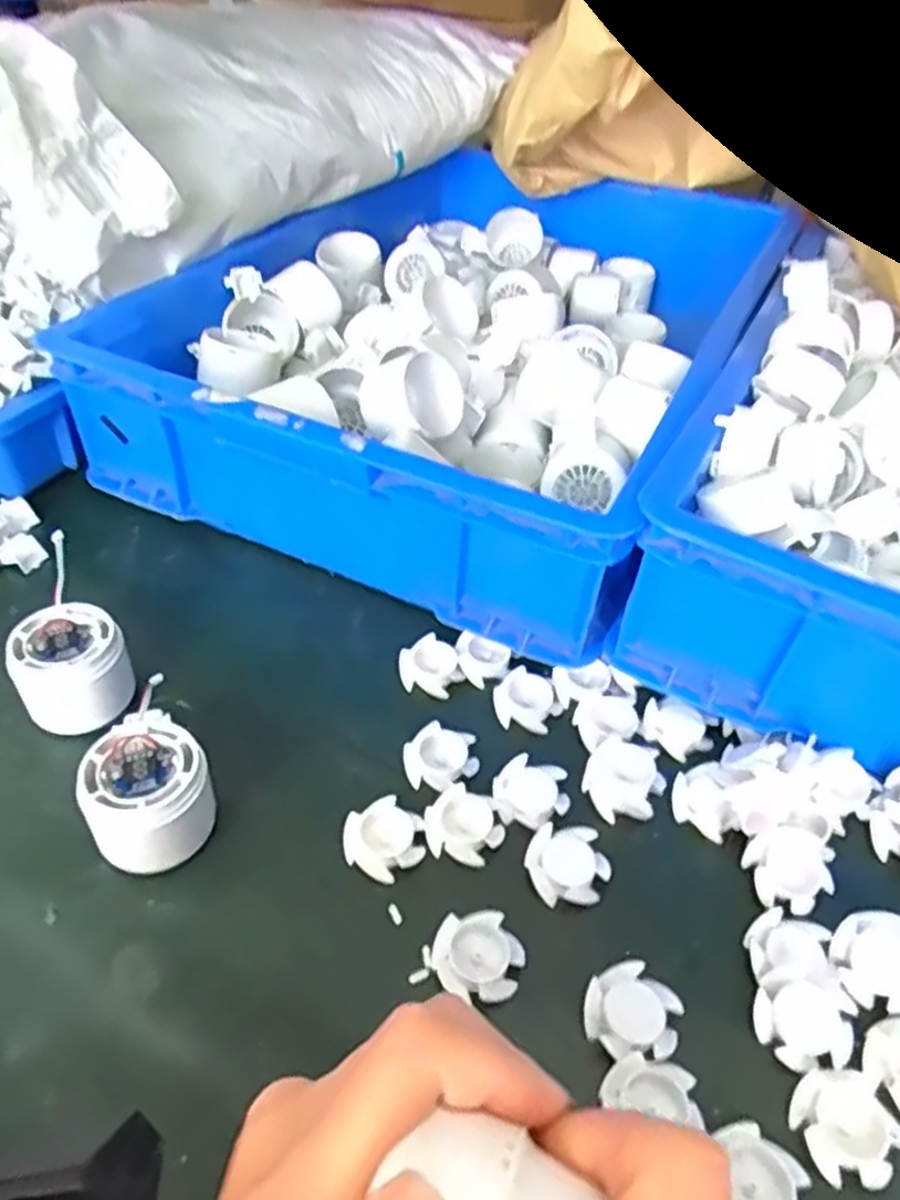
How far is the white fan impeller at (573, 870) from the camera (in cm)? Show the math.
Edges: (523, 864), (610, 864)
Real span ≈ 4.5 cm
Apparent span = 610 − 523 = 87 px
Focal length ≈ 810 px
Depth = focal length × real span / apparent span = 810 × 4.5 / 87 = 41.9 cm
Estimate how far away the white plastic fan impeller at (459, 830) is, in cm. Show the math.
Edges: (462, 782), (462, 865)
Real span ≈ 4.3 cm
Apparent span = 865 − 782 = 83 px
Depth = focal length × real span / apparent span = 810 × 4.3 / 83 = 42.0 cm
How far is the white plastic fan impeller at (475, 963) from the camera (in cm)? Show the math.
Edges: (425, 958), (526, 958)
Real span ≈ 4.7 cm
Apparent span = 526 − 425 = 101 px
Depth = focal length × real span / apparent span = 810 × 4.7 / 101 = 37.7 cm
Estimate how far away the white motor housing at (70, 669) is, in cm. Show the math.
Edges: (70, 602), (70, 736)
Real span ≈ 7.7 cm
Apparent span = 736 − 602 = 134 px
Depth = focal length × real span / apparent span = 810 × 7.7 / 134 = 46.5 cm
